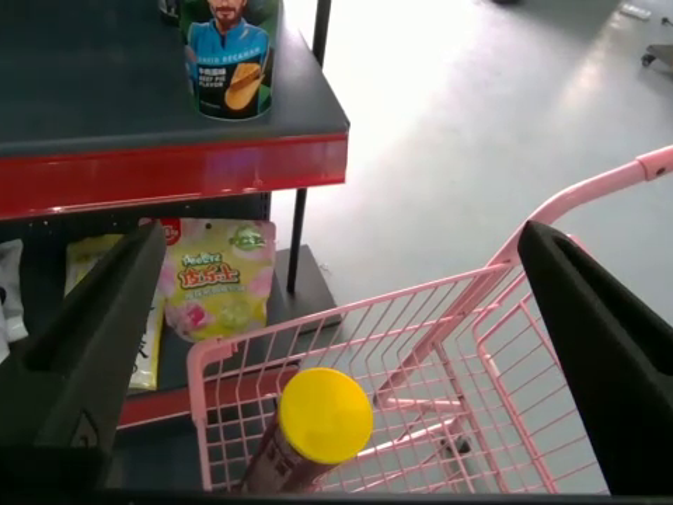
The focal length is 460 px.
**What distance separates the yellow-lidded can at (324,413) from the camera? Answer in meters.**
0.328

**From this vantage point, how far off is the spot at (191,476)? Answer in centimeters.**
87.8

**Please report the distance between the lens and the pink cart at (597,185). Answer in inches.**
19.0

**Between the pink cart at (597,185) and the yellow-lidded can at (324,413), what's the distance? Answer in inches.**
14.1

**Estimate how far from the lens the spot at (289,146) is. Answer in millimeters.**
330

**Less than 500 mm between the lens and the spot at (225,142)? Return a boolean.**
True

